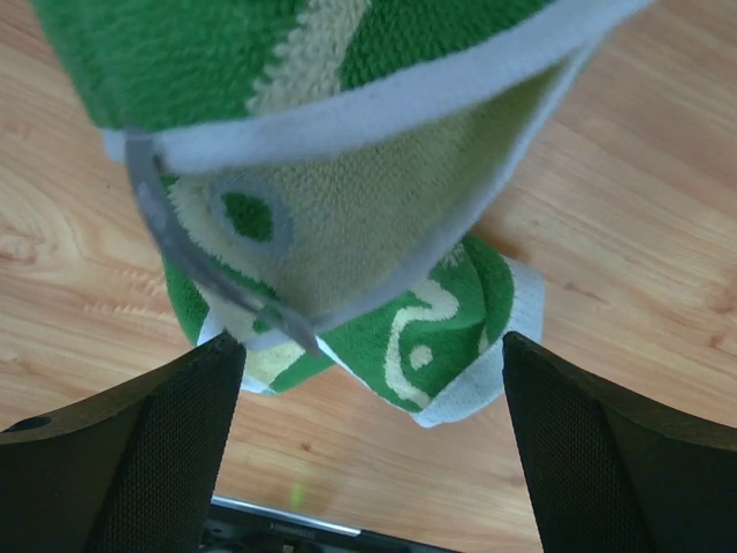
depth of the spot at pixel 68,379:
22.3 centimeters
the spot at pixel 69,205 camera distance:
15.7 centimeters
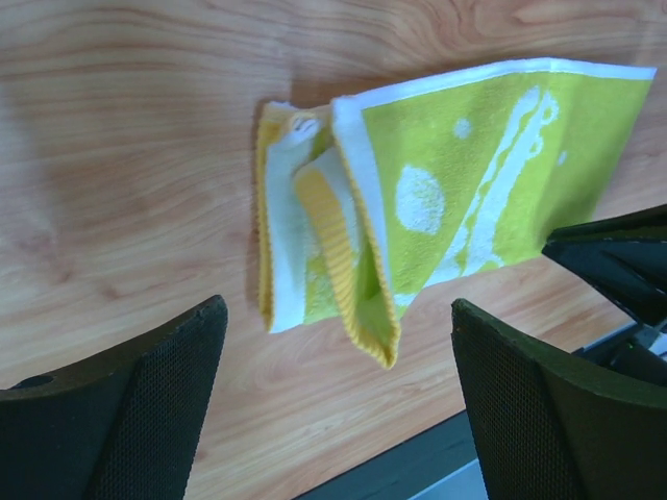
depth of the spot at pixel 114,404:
7.6 centimeters
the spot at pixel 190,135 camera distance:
16.1 centimeters
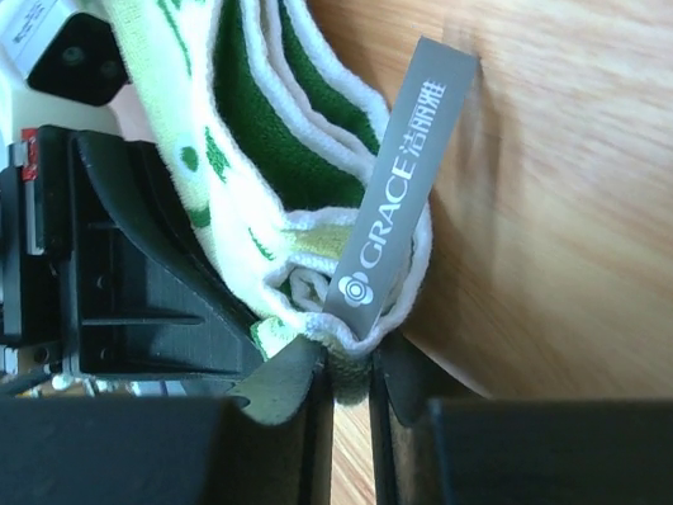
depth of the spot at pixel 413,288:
11.5 centimeters
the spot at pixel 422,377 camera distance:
8.9 centimeters
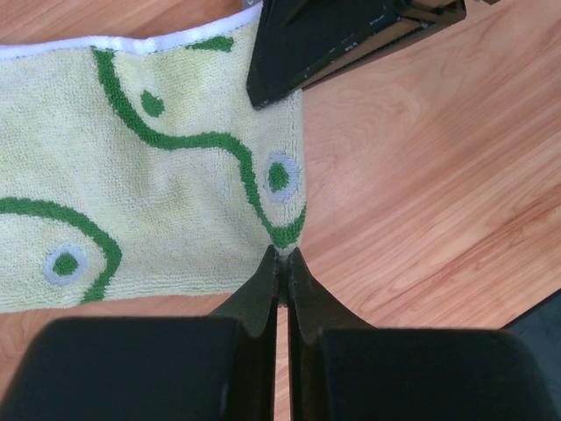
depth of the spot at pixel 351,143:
19.3 centimeters
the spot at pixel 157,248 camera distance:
17.4 centimeters
